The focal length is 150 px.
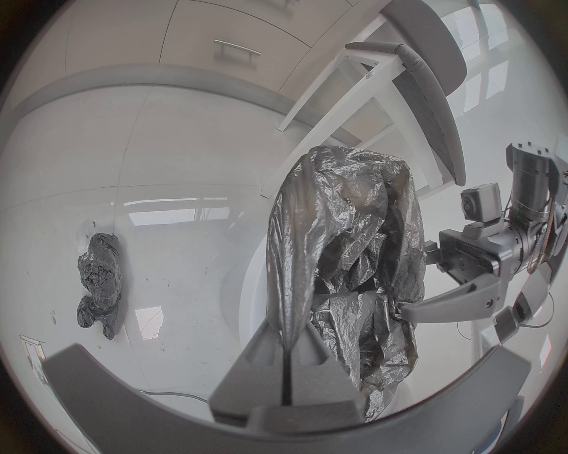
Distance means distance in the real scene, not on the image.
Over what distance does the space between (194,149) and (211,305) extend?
1.291 ft

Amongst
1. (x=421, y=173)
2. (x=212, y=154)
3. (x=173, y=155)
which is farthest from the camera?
(x=421, y=173)

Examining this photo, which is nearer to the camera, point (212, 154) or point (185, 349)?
point (185, 349)

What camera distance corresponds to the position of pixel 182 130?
346mm

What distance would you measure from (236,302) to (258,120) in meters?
0.65

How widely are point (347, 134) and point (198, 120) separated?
88.5 cm

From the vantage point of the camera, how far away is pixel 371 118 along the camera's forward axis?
71.2 cm

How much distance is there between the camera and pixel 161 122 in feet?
1.02

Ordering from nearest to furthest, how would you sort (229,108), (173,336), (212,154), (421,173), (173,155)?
(173,336) → (173,155) → (212,154) → (229,108) → (421,173)

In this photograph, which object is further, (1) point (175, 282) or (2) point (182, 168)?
(2) point (182, 168)

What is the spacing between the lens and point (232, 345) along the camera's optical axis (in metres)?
0.26

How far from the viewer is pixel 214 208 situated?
0.34m

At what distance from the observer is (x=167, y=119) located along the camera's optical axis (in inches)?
12.83

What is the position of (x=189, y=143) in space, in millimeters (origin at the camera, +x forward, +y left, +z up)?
(350, 264, 233)

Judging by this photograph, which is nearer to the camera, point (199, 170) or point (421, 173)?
point (199, 170)

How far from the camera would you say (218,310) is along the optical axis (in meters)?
0.28

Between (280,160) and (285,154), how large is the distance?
0.171 feet

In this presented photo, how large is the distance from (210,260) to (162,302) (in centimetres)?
12.9

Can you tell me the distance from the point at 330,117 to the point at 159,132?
43.6 cm

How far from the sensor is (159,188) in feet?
0.91

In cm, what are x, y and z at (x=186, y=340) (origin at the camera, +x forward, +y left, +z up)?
(21.7, 18.8, -21.7)

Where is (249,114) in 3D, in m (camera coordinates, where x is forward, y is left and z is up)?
(0.527, 0.142, 0.458)

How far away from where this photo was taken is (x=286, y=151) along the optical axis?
56.5cm
